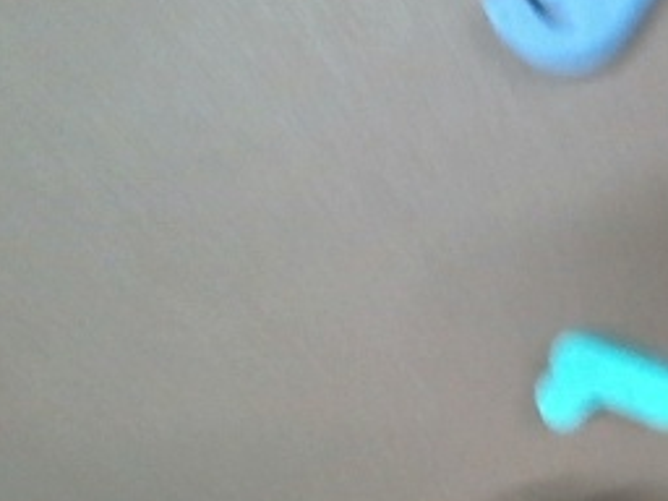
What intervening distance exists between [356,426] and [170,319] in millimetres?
43

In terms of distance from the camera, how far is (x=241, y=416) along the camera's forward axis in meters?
0.21

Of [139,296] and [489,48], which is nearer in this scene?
[489,48]

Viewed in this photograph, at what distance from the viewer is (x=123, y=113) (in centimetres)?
20.7

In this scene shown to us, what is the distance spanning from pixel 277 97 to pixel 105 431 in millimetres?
78

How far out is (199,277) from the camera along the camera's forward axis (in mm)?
207

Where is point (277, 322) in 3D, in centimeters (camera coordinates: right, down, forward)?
(-1.0, 1.4, 20.2)

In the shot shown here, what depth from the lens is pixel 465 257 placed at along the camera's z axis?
0.613 feet

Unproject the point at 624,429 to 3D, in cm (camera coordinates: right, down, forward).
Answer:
(5.3, 3.3, 18.1)

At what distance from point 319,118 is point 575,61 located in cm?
5.1

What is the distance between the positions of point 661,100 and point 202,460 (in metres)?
0.12

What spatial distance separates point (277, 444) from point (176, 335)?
0.03 m

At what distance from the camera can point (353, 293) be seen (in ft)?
0.64

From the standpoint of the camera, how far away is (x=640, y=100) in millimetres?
172

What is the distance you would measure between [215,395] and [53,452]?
0.04 metres

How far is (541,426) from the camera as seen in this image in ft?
0.61

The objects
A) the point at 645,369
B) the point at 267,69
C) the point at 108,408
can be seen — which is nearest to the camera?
the point at 645,369

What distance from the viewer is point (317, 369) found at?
7.90 inches

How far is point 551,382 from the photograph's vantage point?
17.9 cm

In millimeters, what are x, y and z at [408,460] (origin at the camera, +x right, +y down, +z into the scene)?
(15, 41, 197)

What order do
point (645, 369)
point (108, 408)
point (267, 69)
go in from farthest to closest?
point (108, 408)
point (267, 69)
point (645, 369)

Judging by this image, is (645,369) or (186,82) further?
(186,82)
